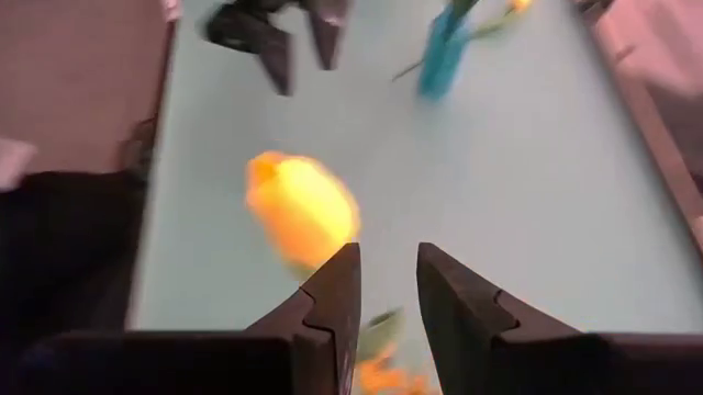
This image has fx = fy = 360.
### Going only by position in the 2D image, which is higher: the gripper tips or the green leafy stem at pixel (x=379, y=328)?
the gripper tips

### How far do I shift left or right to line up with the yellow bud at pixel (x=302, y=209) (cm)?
left by 3.0 cm

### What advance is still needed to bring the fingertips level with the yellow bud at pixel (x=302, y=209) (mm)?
approx. 17 mm

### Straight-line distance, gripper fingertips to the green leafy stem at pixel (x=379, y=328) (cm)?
approx. 34.6 cm

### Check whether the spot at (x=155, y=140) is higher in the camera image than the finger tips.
yes

